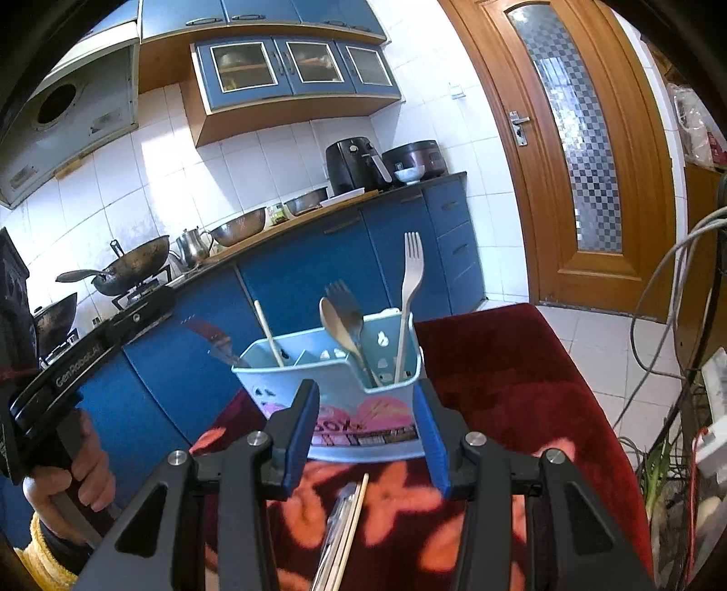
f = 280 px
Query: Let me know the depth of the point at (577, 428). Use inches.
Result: It's 8.2in away.
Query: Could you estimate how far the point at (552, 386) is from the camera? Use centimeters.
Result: The depth is 27.3cm.
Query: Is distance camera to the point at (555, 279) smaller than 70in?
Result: yes
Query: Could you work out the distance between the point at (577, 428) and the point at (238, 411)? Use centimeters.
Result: Looks like 49.9cm.
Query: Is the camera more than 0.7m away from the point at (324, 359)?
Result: no
